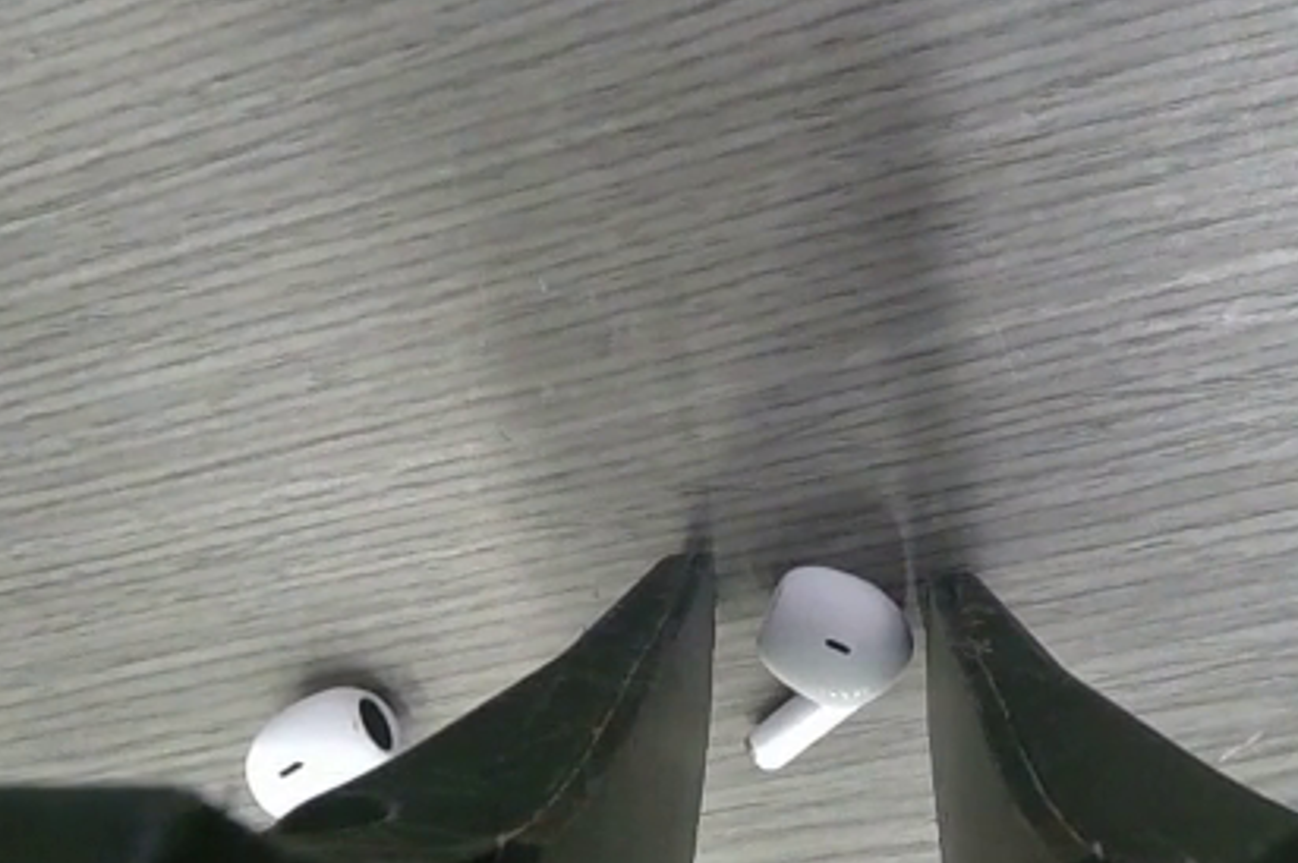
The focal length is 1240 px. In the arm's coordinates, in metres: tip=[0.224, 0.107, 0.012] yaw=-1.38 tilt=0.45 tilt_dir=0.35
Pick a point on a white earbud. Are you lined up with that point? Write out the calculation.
White earbud: at (836, 640)
Spot straight below the gripper: (813, 607)
Gap right in the image ≈ 0.004 m
Gap up in the image ≈ -0.001 m
Image right, in the arm's axes = (cos(yaw), sin(yaw)) = (cos(-1.38), sin(-1.38)) = (0.190, -0.982)
Image up, in the arm's axes = (-sin(yaw), cos(yaw)) = (0.982, 0.190)
Move = gap right × image right + gap up × image up = 0.004 × (0.190, -0.982) + (-0.001) × (0.982, 0.190) = (0.000, -0.004) m
Target = tip + move = (0.224, 0.107) + (0.000, -0.004) = (0.224, 0.103) m
Distance to move = √(0.000² + (-0.004)²) = 0.004 m
Lined up (within 0.02 m)? 0.004 < 0.02, so yes
